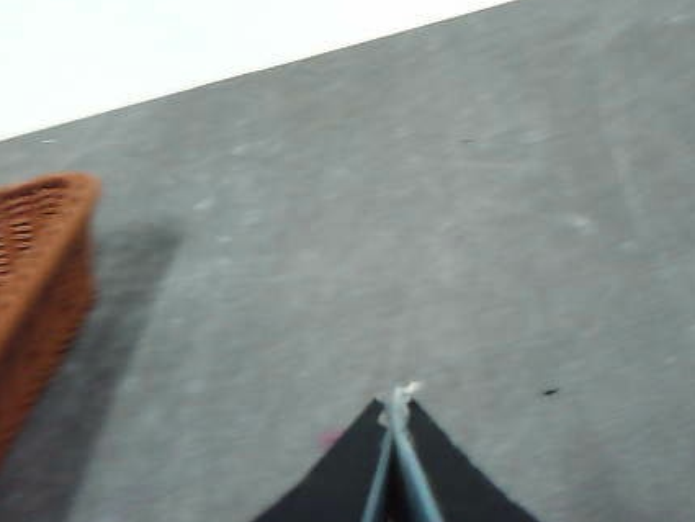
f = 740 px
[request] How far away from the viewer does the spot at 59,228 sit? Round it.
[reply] ~0.39 metres.
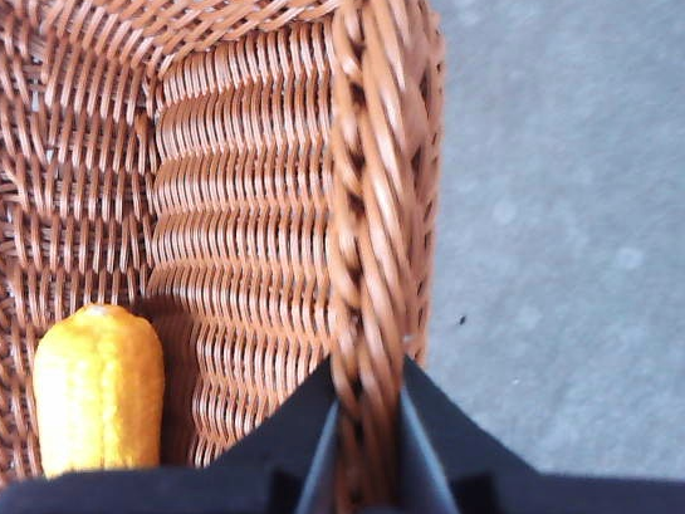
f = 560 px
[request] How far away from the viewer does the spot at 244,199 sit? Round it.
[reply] ~0.22 metres.
